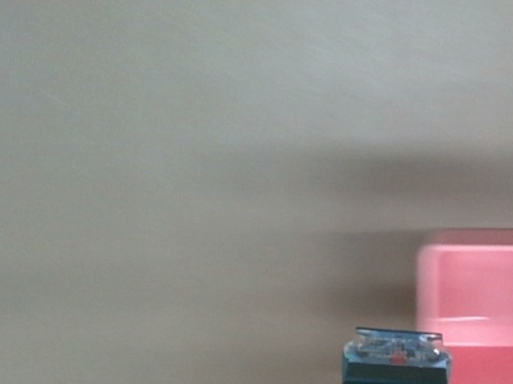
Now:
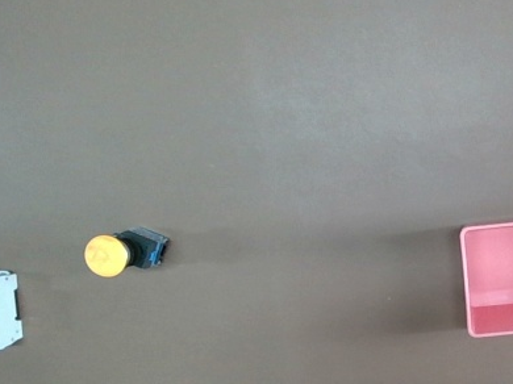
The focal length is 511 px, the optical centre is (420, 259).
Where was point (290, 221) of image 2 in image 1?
[175, 197]
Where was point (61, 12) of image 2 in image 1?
out of view
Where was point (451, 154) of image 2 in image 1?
[429, 122]
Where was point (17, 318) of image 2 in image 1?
out of view
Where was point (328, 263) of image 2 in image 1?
[230, 264]
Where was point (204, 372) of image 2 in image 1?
out of view
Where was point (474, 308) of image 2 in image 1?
hidden
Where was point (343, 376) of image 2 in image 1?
out of view
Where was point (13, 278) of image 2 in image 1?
out of view
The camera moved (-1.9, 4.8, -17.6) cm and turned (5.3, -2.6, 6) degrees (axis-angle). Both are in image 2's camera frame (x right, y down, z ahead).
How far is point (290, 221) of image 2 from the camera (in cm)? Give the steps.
In image 1: (175, 197)
Lens distortion: small
With the camera's turn undone = (175, 197) rotated by (-5.3, 2.6, -6) degrees = (201, 269)
Disparity in x = 201 - 290 = -89 px
Pixels from centre = 201 - 420 = -219 px
Depth = (focal length · move right - pixels from centre · move ahead) / disparity = (511 · (-1.9) - (-219) · (-17.6)) / (-89) = (-970.9 - 3854.4) / (-89) = -4825.3 / (-89) = 54.2 cm
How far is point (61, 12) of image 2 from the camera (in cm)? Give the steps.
In image 1: out of view, so can't triangulate
Estimated depth ≈ 49.7 cm
